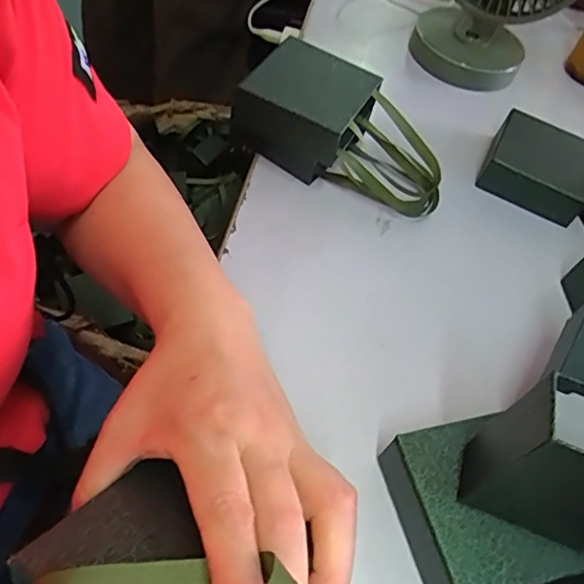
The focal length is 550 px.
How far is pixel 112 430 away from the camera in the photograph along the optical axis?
0.246 metres

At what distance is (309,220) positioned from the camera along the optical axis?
1.565ft

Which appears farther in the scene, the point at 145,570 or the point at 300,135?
the point at 300,135

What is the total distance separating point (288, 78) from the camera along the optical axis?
0.428 metres

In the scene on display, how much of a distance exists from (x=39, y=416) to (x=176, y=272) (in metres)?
0.166

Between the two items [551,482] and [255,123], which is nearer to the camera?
[551,482]

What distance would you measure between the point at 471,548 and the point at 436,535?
1.9 cm

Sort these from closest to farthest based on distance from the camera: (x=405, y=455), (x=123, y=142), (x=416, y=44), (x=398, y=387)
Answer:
(x=405, y=455)
(x=123, y=142)
(x=398, y=387)
(x=416, y=44)

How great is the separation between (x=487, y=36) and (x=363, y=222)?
27.6 cm

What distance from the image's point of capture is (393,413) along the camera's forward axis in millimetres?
464

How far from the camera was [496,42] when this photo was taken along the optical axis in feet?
2.007

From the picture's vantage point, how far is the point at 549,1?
54.8 centimetres

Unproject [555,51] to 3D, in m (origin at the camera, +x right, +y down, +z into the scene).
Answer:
(0.318, -0.290, 0.670)

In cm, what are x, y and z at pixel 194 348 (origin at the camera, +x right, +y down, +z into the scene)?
(-4.6, 2.7, 26.4)

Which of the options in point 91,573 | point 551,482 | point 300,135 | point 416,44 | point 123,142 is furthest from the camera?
point 416,44

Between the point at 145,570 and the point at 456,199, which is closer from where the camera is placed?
the point at 145,570

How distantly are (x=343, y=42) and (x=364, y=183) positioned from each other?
0.813 ft

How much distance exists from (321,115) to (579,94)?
0.389m

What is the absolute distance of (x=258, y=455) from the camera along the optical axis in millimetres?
217

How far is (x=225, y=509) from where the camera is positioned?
0.635ft

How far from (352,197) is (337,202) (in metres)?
0.014

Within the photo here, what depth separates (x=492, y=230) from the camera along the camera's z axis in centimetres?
50.5

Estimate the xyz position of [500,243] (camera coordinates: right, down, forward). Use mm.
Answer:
(187, -43, 498)
